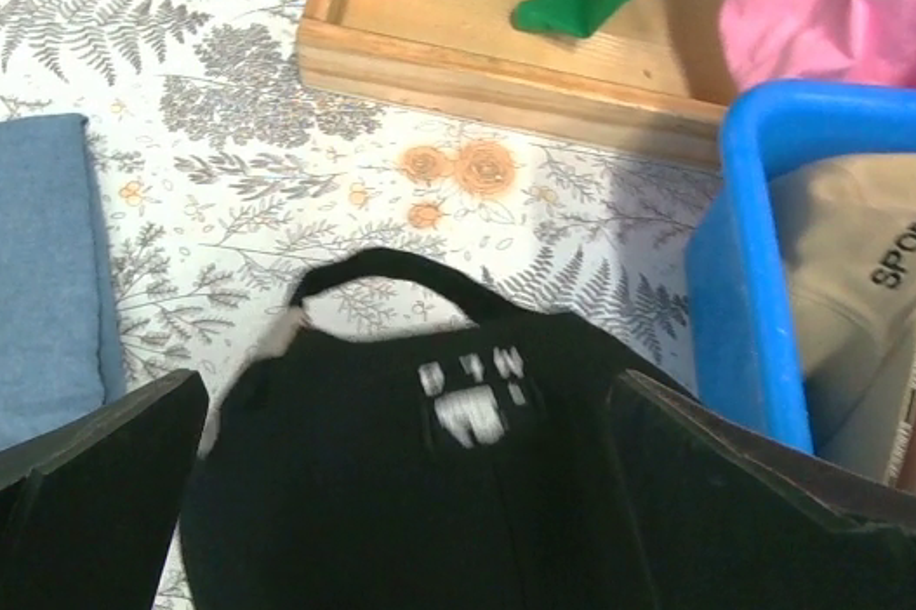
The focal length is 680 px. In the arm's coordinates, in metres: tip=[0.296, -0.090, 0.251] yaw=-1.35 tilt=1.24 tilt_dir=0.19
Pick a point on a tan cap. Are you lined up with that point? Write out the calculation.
Tan cap: at (875, 228)
Where the gripper would land, going straight down: (371, 493)
Gap right in the image ≈ 0.216 m
Gap up in the image ≈ 0.101 m
Image right, in the arm's axes = (cos(yaw), sin(yaw)) = (cos(-1.35), sin(-1.35)) = (0.219, -0.976)
Image up, in the arm's axes = (-sin(yaw), cos(yaw)) = (0.976, 0.219)
Move = gap right × image right + gap up × image up = 0.216 × (0.219, -0.976) + 0.101 × (0.976, 0.219) = (0.146, -0.189) m
New position = tip + move = (0.296, -0.090) + (0.146, -0.189) = (0.442, -0.279) m
Distance to move = √(0.146² + (-0.189)²) = 0.239 m
Lined up (within 0.02 m)? 0.239 ≥ 0.02, so no
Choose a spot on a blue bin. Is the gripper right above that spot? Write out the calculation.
Blue bin: at (789, 124)
Where the gripper would land, going straight down: (371, 493)
Gap right in the image ≈ 0.209 m
Gap up in the image ≈ 0.175 m
Image right, in the arm's axes = (cos(yaw), sin(yaw)) = (cos(-1.35), sin(-1.35)) = (0.219, -0.976)
Image up, in the arm's axes = (-sin(yaw), cos(yaw)) = (0.976, 0.219)
Move = gap right × image right + gap up × image up = 0.209 × (0.219, -0.976) + 0.175 × (0.976, 0.219) = (0.217, -0.166) m
New position = tip + move = (0.296, -0.090) + (0.217, -0.166) = (0.513, -0.256) m
Distance to move = √(0.217² + (-0.166)²) = 0.273 m
Lined up (within 0.02 m)? 0.273 ≥ 0.02, so no
